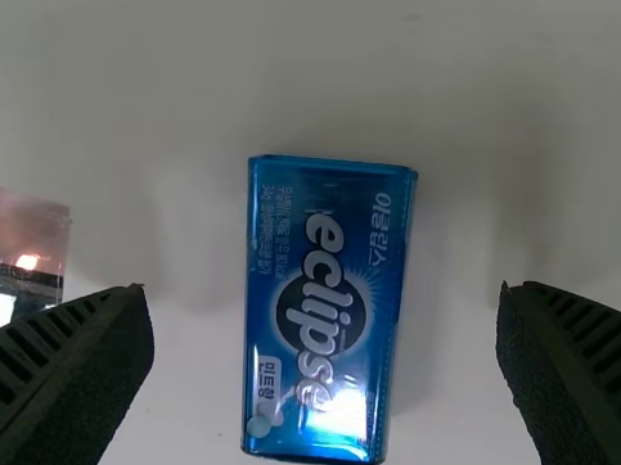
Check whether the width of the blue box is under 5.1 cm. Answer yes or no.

Yes.

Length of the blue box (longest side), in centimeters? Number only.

7.5

